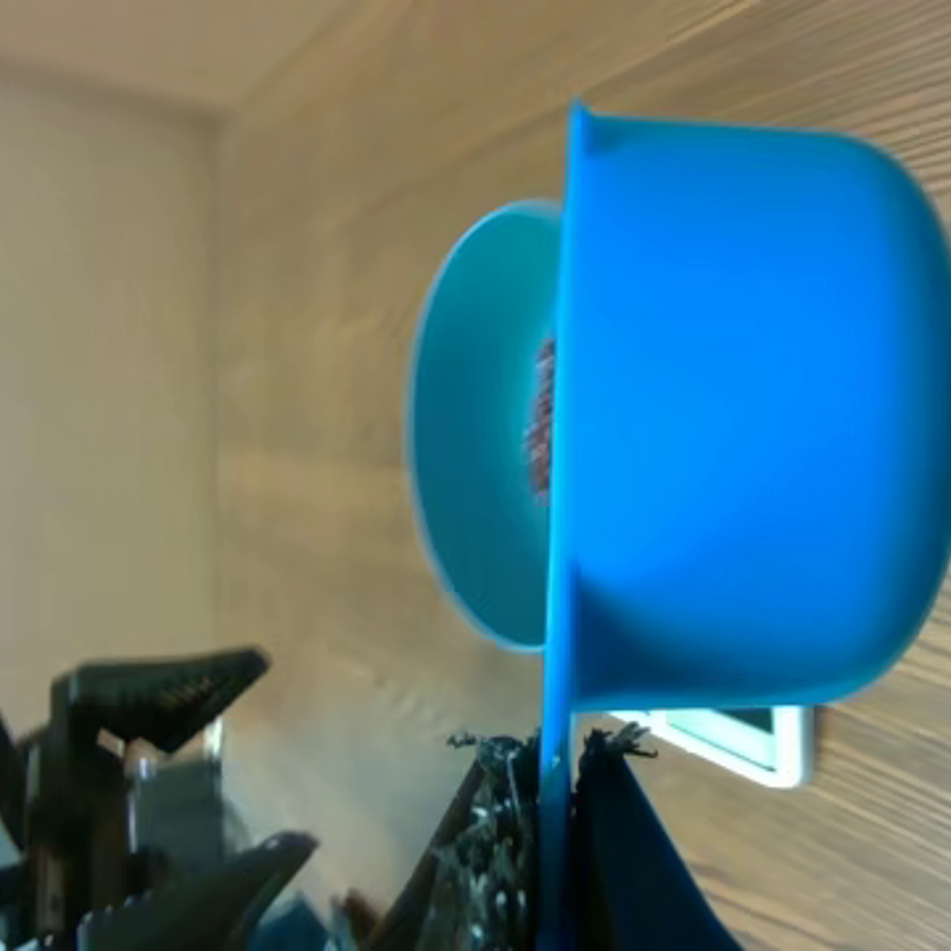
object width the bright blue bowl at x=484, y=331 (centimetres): 6
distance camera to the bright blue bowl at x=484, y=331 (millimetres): 386
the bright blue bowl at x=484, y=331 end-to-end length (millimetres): 163
